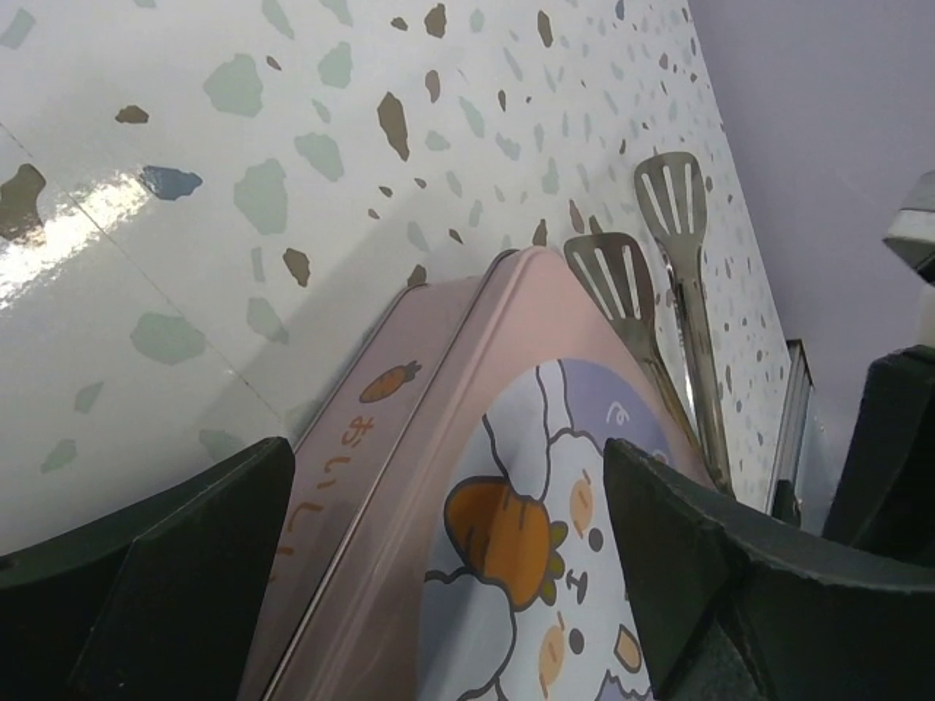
Operator: Please report the distance between the lens and the pink tin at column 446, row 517.
Robot: Approximately 13.6cm.
